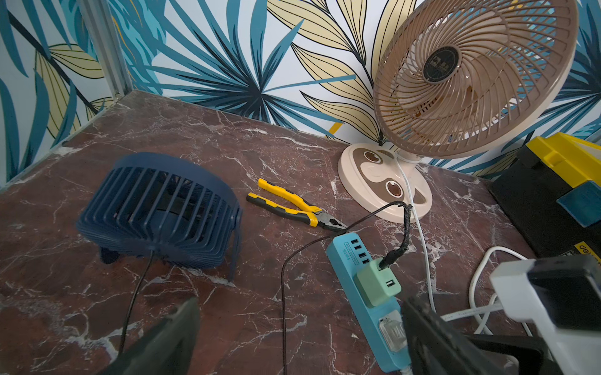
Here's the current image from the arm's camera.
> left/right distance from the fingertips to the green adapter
Maybe 9.1 cm to the right.
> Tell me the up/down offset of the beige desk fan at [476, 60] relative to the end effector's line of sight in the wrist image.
Move 10.2 cm up.
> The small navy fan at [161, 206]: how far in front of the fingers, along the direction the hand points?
Close to 8.9 cm.
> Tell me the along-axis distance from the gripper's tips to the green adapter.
Around 11.1 cm forward.
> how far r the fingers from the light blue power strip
Approximately 22.3 cm.
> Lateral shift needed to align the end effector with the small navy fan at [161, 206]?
For the small navy fan at [161, 206]: 11.6 cm to the left.
